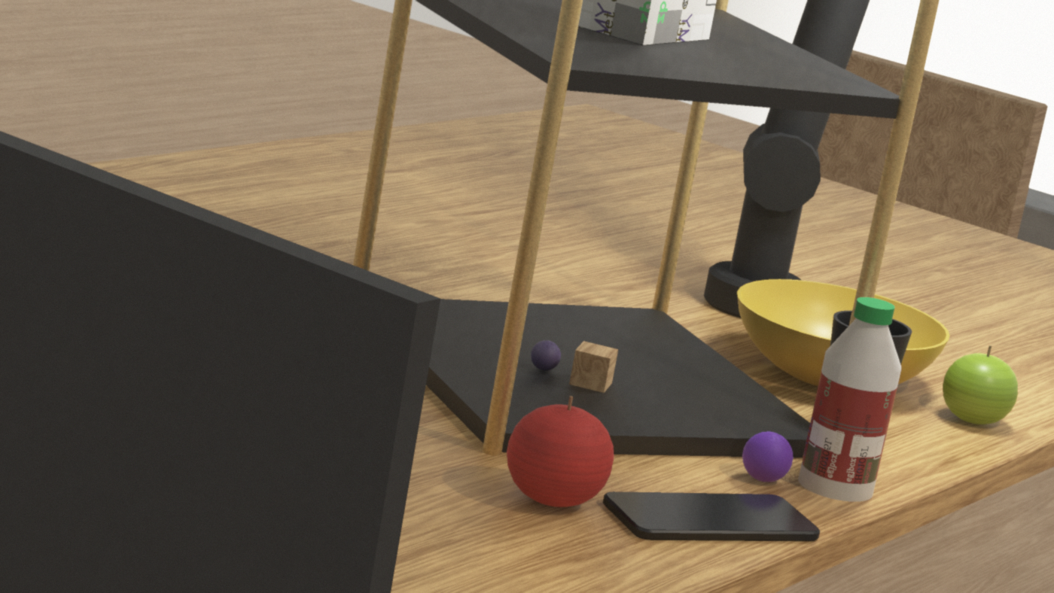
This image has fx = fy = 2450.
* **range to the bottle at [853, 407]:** 1.91 m
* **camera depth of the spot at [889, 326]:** 2.09 m
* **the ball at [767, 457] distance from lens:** 1.92 m
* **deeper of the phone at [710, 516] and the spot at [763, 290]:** the spot at [763, 290]
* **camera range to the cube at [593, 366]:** 2.03 m
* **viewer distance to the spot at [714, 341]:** 2.29 m
